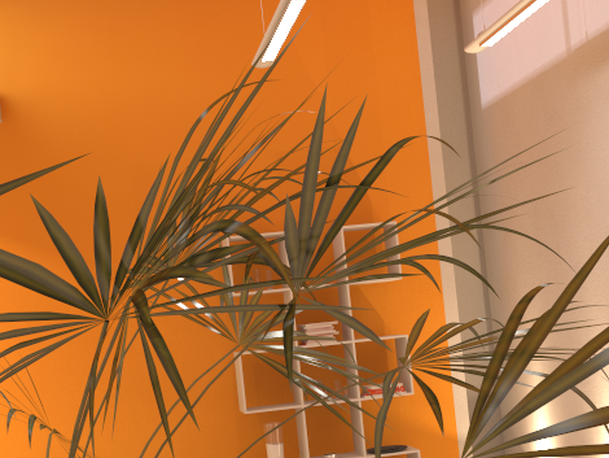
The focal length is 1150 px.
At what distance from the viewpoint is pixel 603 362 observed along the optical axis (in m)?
2.06

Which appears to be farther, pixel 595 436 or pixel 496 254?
pixel 496 254

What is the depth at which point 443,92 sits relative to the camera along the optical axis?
29.6ft

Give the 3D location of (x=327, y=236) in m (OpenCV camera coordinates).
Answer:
(0.05, 0.02, 2.34)

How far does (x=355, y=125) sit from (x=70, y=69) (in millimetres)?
6334

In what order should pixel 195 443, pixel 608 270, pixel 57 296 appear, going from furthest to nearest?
pixel 195 443, pixel 608 270, pixel 57 296

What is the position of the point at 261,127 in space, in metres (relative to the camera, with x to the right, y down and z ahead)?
(-0.31, -0.71, 8.28)

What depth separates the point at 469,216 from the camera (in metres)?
8.97

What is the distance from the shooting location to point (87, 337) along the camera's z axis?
26.1ft

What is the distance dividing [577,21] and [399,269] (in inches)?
82.0

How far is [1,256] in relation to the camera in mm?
1690

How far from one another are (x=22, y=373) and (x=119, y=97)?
2024mm

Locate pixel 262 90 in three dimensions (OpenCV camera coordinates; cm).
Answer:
(-30, -98, 830)

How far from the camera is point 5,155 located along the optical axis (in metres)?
7.98

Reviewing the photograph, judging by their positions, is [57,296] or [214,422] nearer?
[57,296]

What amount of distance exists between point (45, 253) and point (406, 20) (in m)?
3.08

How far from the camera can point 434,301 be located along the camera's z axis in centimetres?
835

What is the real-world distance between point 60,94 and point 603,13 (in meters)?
3.72

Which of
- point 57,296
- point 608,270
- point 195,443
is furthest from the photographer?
point 195,443

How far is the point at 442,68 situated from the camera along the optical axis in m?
9.04

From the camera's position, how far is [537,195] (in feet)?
24.9

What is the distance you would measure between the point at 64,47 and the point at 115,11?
1.45 ft

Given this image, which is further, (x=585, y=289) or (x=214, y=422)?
(x=214, y=422)
